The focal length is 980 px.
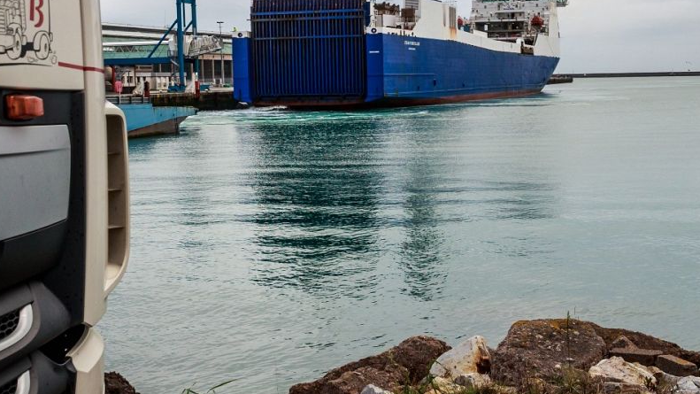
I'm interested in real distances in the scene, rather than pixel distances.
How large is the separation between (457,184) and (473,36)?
5055 centimetres

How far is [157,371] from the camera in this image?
39.1ft

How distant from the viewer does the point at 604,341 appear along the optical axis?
963cm

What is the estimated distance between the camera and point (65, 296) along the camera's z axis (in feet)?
8.57

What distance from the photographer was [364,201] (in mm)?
27492

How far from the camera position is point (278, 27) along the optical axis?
222 ft

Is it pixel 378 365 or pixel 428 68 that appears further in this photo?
pixel 428 68

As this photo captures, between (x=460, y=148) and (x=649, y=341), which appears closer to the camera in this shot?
(x=649, y=341)

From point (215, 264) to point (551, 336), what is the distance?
11053 millimetres

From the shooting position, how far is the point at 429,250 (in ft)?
64.1

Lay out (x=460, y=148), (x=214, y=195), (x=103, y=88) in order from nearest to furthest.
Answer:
(x=103, y=88) < (x=214, y=195) < (x=460, y=148)

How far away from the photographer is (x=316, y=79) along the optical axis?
67.8 meters

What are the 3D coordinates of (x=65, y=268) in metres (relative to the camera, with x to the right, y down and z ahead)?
(-0.72, 0.18, 2.61)

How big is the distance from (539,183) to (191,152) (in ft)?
63.5

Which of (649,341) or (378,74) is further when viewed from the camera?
(378,74)

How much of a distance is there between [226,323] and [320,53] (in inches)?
2110

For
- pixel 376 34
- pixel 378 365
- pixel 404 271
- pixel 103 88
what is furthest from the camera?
pixel 376 34

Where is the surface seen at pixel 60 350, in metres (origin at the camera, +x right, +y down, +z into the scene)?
(-0.75, 0.40, 2.66)

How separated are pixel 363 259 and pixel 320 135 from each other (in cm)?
3288

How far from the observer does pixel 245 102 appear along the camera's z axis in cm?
7073

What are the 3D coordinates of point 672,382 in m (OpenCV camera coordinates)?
(2.71, 1.56, 7.99)

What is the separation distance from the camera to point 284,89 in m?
69.1

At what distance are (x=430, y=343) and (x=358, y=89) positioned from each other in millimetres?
57279
